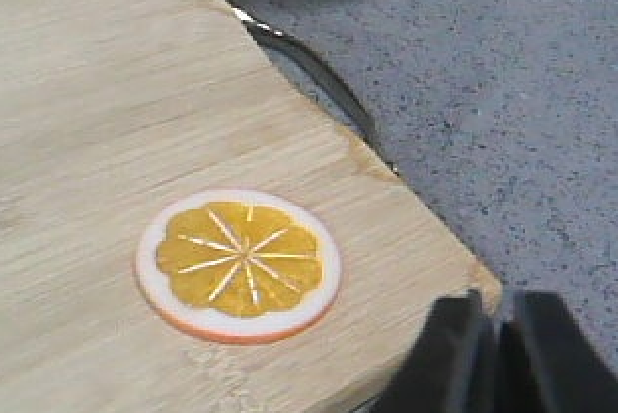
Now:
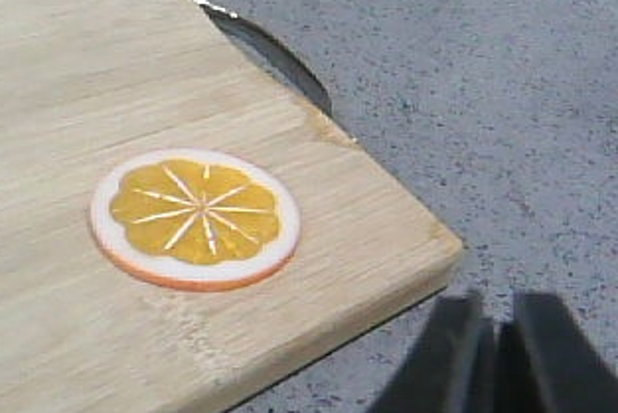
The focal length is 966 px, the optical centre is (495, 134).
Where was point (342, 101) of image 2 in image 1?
[384, 123]
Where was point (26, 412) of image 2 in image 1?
out of view
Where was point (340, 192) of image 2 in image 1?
[381, 232]
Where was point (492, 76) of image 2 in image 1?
[536, 91]
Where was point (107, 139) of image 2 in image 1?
[153, 178]
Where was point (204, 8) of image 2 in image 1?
[248, 27]
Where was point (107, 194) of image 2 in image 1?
[153, 241]
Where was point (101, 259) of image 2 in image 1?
[147, 311]
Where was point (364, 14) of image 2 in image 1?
[407, 24]
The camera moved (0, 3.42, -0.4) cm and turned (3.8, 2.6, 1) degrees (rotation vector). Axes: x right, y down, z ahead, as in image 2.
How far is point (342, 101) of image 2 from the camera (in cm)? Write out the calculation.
In image 1: (384, 123)
Lens distortion: small
Corrected for the turn = (384, 123) rotated by (-3.8, -2.6, -1) degrees = (339, 190)
Disparity in y = 190 - 101 = 89 px
Pixels from centre = 190 - 134 = 56 px
Depth = (focal length * move down - pixels from centre * move ahead) / disparity = (966 * 3.42 - 56 * (-0.4)) / 89 = (3303.72 - (-22.4)) / 89 = 3326.12 / 89 = 37.4 cm
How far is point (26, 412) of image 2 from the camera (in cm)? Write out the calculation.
In image 1: out of view, so can't triangulate
Depth: about 22.8 cm
